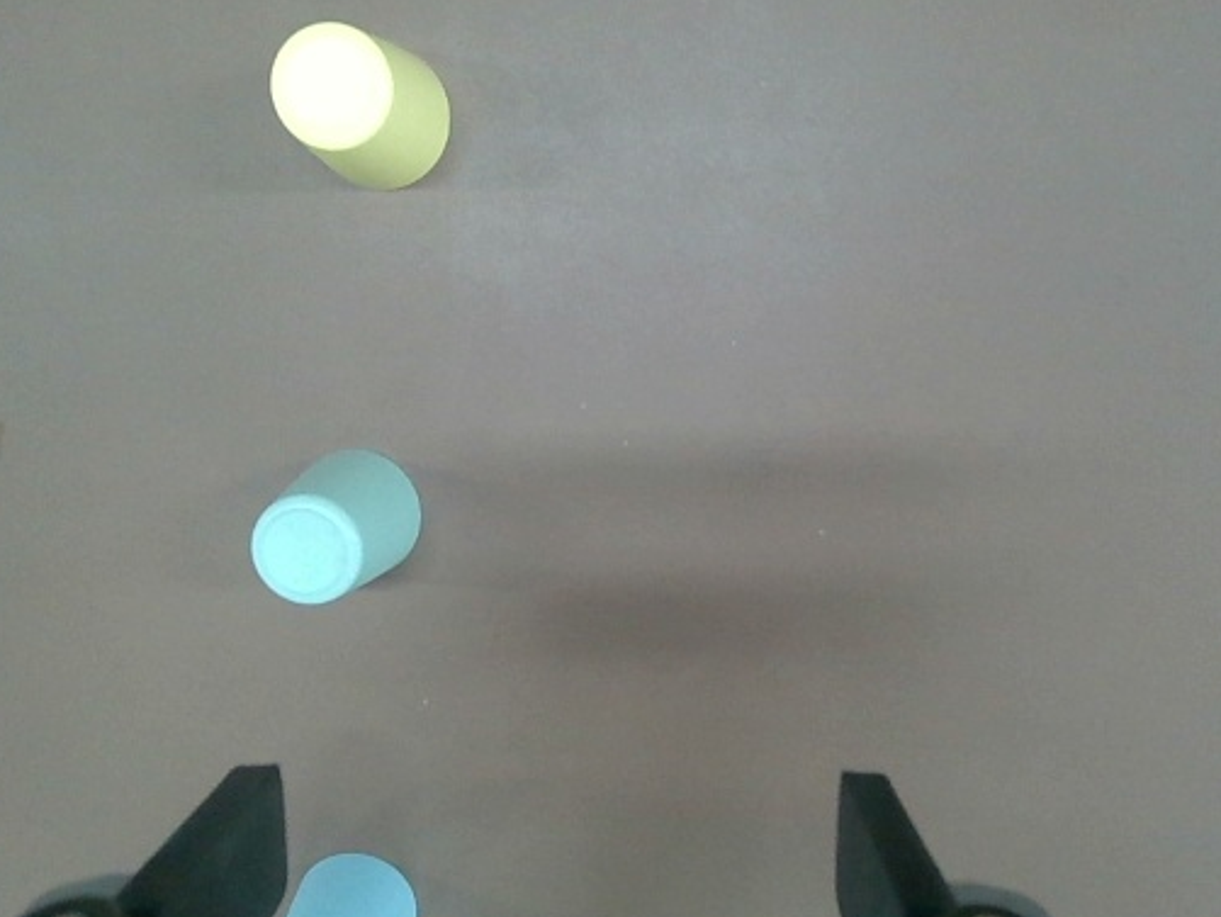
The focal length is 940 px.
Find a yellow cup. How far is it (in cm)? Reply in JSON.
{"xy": [353, 96], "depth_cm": 42.8}
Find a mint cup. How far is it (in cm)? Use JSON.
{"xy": [344, 521], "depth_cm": 46.3}
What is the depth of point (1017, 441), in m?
0.534
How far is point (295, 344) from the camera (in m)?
0.533
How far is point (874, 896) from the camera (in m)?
0.127
